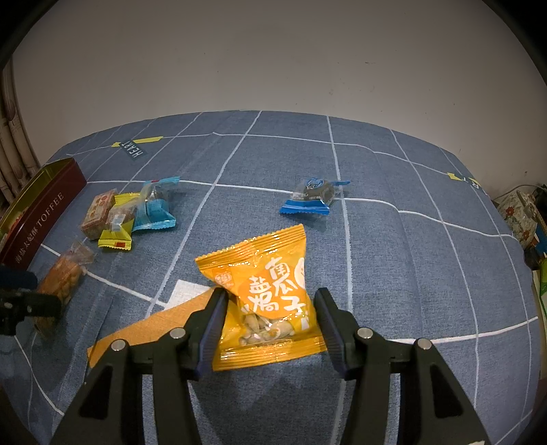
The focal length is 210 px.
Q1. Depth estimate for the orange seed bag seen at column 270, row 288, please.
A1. 0.108 m

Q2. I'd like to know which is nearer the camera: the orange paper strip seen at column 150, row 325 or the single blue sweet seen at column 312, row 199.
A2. the orange paper strip

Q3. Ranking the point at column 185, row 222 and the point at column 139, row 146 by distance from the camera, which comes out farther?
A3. the point at column 139, row 146

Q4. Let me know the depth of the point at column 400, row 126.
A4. 0.312 m

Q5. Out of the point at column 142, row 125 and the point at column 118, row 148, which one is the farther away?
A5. the point at column 142, row 125

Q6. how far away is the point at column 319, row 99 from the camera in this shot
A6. 0.320 m

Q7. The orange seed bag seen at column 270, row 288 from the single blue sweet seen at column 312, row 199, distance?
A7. 0.085 m

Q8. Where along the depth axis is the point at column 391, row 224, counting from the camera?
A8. 0.166 m

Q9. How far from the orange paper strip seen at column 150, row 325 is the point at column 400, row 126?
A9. 0.475 m

